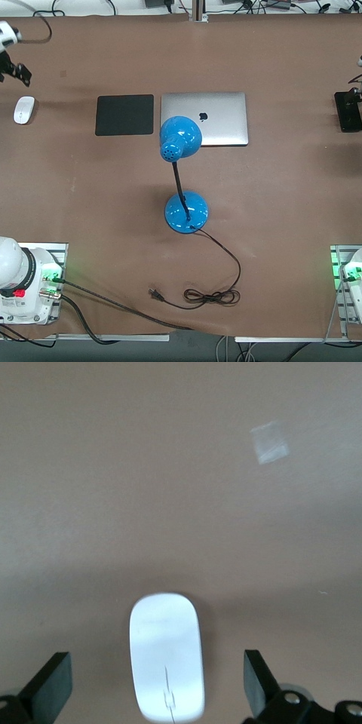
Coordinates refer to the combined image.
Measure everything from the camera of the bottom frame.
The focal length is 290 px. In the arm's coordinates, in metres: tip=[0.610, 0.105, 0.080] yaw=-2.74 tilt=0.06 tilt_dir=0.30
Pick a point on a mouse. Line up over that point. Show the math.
Mouse: pixel (166, 656)
Spot straight below the gripper: (171, 610)
Error right in the image ≈ -0.006 m
Error up in the image ≈ -0.041 m
Image right, in the arm's axes = (cos(yaw), sin(yaw)) = (cos(-2.74), sin(-2.74)) = (-0.920, -0.391)
Image up, in the arm's axes = (-sin(yaw), cos(yaw)) = (0.391, -0.920)
Move = error right × image right + error up × image up = -0.006 × (-0.920, -0.391) + (-0.041) × (0.391, -0.920) = (-0.011, 0.040) m
Target = tip + move = (0.610, 0.105) + (-0.011, 0.040) = (0.599, 0.145) m
Distance to move = √((-0.011)² + 0.040²) = 0.041 m
Lined up before moving (within 0.02 m)? 0.041 ≥ 0.02, so no
